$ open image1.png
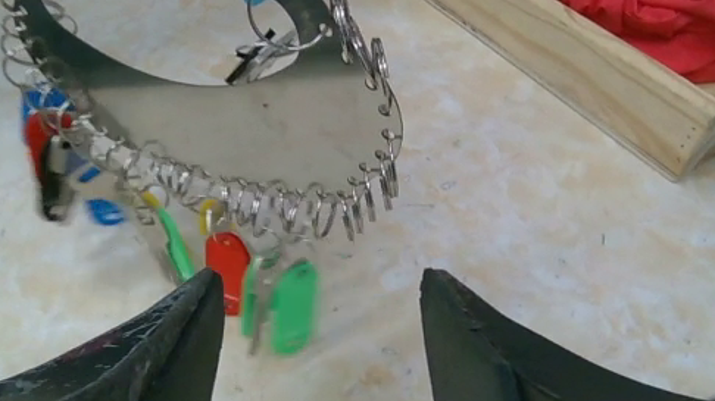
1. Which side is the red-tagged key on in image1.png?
Left.
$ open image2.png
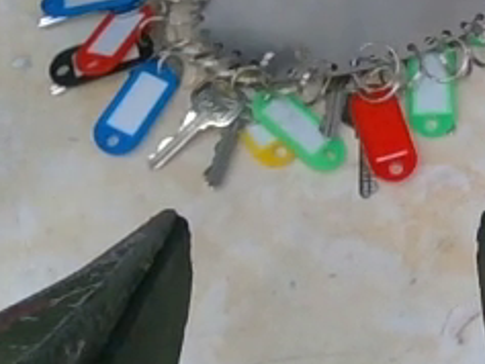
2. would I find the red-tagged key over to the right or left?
Right.
